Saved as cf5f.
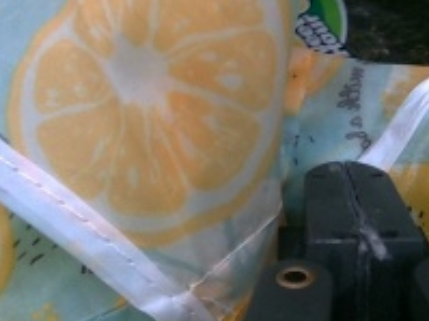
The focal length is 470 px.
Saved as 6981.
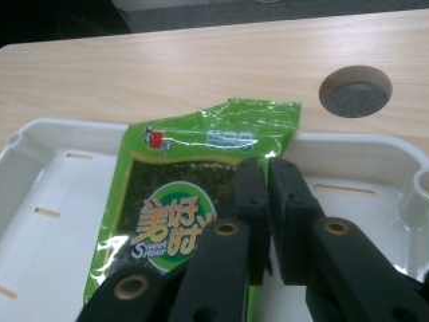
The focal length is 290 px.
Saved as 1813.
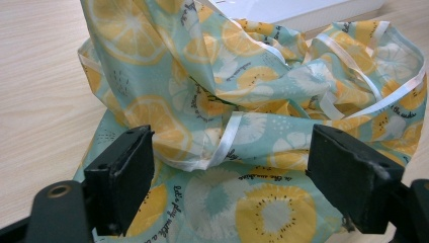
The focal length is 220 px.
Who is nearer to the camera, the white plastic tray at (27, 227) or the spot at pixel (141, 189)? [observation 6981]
The spot at pixel (141, 189).
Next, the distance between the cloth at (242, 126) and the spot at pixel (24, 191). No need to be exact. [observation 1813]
7 inches.
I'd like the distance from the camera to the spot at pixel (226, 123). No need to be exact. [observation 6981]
6 inches.
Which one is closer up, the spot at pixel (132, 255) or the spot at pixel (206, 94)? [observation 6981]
The spot at pixel (132, 255).
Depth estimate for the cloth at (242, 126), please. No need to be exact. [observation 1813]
6 inches.
